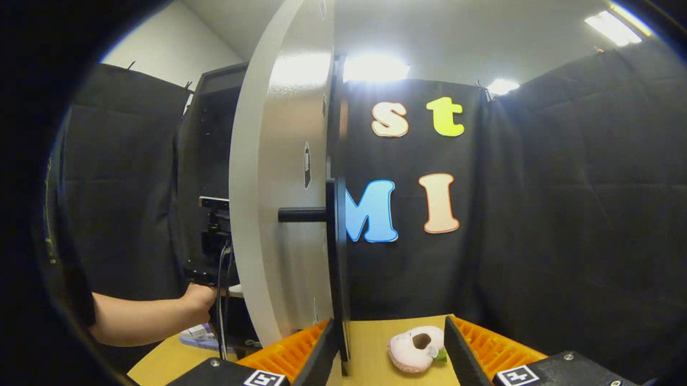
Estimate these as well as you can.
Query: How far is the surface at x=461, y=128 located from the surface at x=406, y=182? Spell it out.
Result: forty-five centimetres
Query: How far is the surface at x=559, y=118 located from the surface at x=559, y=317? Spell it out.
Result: eighty-four centimetres
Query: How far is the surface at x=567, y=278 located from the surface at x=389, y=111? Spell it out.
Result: one hundred twelve centimetres
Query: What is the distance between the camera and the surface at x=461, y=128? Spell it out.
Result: one hundred four centimetres
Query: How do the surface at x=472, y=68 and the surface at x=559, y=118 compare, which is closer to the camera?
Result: the surface at x=559, y=118
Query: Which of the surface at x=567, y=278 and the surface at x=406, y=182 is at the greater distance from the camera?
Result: the surface at x=406, y=182
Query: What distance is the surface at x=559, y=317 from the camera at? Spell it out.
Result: thirty-nine centimetres
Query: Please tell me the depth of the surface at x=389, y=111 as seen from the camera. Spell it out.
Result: one hundred nine centimetres
